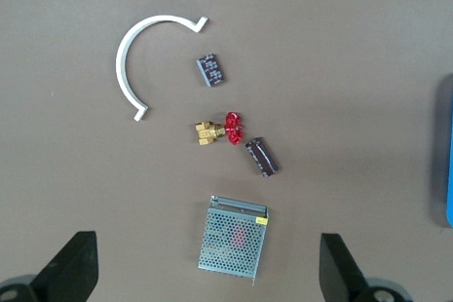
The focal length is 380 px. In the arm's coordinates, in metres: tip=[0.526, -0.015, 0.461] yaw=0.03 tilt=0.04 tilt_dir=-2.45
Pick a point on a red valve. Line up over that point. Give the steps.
Red valve: pixel (234, 126)
Where the gripper would land: (234, 120)
Gap right in the picture: about 0.001 m
Gap up in the picture: about -0.008 m
Picture right, in the arm's axes = (cos(yaw), sin(yaw)) = (cos(0.03), sin(0.03)) = (1.000, 0.030)
Picture up, in the arm's axes = (-sin(yaw), cos(yaw)) = (-0.030, 1.000)
Move = gap right * picture right + gap up * picture up = 0.001 * (1.000, 0.030) + (-0.008) * (-0.030, 1.000) = (0.001, -0.008) m
Target = tip + move = (0.526, -0.015) + (0.001, -0.008) = (0.527, -0.023) m
Distance to move = sqrt(0.001^2 + (-0.008)^2) = 0.008 m
Lined up to begin with (within 0.02 m)? 0.008 < 0.02, so yes
